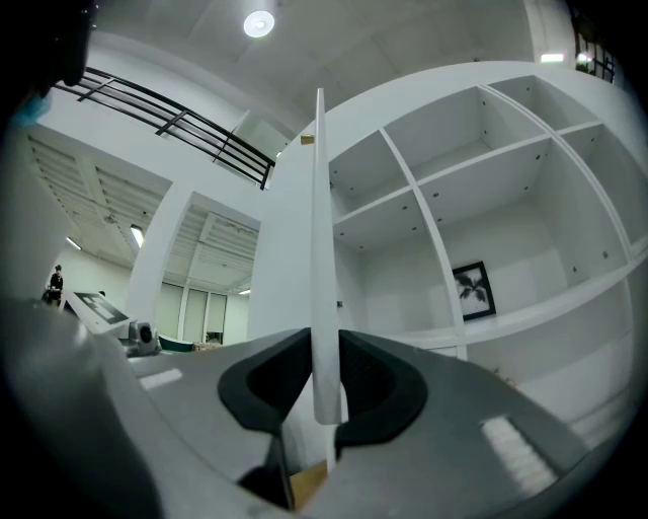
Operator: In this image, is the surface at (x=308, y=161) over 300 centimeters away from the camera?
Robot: no
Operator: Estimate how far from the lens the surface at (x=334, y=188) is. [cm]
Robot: 60.5 centimeters
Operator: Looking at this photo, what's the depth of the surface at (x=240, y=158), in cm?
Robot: 174.8 centimeters
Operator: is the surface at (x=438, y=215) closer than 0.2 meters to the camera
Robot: no
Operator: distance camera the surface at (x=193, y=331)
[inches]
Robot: 158.6 inches
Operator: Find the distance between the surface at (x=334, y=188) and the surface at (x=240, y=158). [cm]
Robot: 199.9 centimeters
